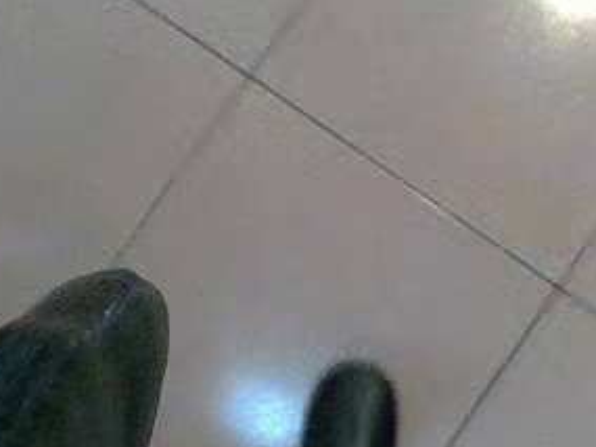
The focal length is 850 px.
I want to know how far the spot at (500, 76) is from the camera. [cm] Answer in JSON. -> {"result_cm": 64.2}
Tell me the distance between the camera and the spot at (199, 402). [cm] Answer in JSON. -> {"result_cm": 63.8}
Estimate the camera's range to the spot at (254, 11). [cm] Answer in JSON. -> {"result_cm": 67.5}
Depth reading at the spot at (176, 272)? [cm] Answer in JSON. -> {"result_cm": 65.4}
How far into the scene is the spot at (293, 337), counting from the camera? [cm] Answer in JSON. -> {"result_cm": 63.7}
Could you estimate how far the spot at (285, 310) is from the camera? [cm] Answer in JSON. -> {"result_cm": 64.0}
